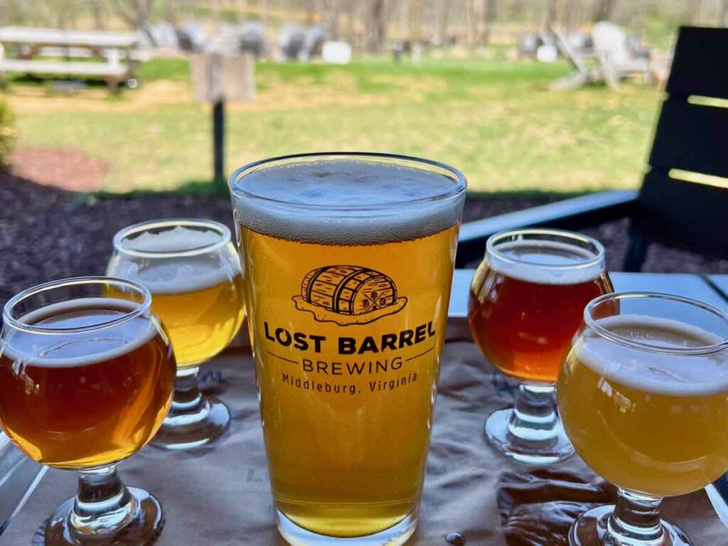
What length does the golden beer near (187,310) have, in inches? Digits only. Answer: 4.4
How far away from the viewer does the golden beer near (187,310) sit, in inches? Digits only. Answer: 21.1
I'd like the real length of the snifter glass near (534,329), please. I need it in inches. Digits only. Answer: 4.5
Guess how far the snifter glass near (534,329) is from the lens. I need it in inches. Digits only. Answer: 20.9
